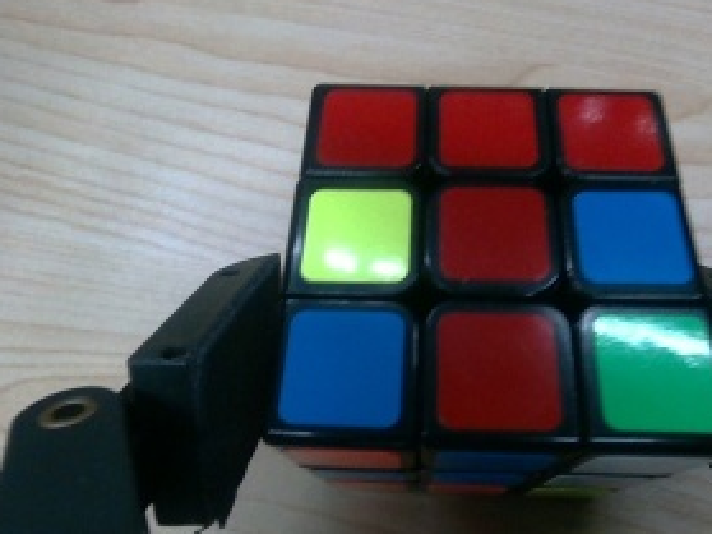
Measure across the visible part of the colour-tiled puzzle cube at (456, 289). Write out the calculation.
Actual span ≈ 5.6 cm
Opposite edges: (287, 286), (701, 295)
Span in the image = √((701 − 287)² + (295 − 286)²) = 414 px
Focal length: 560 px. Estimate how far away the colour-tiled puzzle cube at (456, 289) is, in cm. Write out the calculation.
Depth = focal length × actual span ÷ span in the image = 560 × 5.6 ÷ 414 = 7.6 cm
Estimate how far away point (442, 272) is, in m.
0.076
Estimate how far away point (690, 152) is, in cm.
15.1
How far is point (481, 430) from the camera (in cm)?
6.6
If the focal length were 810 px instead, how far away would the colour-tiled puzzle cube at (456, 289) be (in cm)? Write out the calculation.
Depth = focal length × actual span ÷ span in the image = 810 × 5.6 ÷ 414 = 11.0 cm
